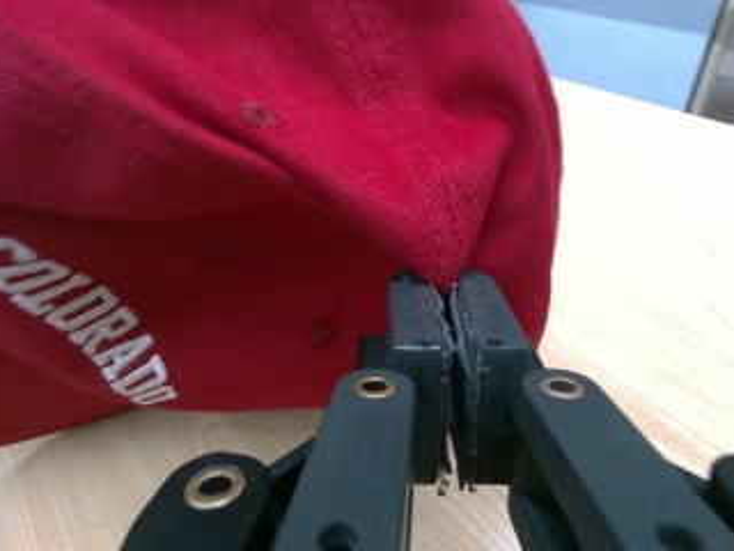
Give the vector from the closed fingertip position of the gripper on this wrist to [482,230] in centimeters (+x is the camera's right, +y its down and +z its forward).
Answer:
(1.4, -1.8, 1.2)

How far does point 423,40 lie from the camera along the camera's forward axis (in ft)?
0.343

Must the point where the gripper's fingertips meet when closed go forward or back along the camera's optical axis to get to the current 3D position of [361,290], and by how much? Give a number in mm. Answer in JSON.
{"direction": "forward", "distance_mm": 27}

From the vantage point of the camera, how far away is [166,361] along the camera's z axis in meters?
0.162

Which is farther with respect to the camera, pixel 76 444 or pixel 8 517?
pixel 76 444

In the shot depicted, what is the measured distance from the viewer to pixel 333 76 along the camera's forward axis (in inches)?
4.06

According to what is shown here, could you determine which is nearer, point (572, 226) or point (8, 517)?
point (8, 517)

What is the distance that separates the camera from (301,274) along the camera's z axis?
0.481 feet

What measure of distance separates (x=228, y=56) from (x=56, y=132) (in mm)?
41

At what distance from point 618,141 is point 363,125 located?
0.372 meters

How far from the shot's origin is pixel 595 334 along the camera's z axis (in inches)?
9.84

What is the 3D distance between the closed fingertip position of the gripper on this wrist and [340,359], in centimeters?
5.7

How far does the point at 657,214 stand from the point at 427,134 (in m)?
0.280

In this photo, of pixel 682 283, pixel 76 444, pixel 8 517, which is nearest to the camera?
pixel 8 517

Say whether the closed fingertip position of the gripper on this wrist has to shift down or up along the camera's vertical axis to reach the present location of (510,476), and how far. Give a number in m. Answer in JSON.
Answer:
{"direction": "down", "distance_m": 0.027}

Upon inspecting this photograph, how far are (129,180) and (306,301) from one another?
5.7 centimetres

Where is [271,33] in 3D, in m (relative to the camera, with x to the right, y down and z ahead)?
(-0.021, -0.054, 0.113)

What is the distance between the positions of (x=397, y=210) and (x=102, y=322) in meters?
0.103

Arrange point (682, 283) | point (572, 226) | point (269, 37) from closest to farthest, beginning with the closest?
point (269, 37) → point (682, 283) → point (572, 226)

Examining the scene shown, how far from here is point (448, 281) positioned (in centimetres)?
10.8

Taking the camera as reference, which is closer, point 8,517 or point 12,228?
point 12,228

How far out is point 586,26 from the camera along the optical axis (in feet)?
4.281

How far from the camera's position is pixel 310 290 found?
0.145m

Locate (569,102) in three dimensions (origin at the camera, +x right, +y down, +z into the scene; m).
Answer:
(0.196, -0.167, 0.469)

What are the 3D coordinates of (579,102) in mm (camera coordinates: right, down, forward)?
(204, -167, 467)

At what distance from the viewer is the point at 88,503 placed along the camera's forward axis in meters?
0.208

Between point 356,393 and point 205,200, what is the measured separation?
61mm
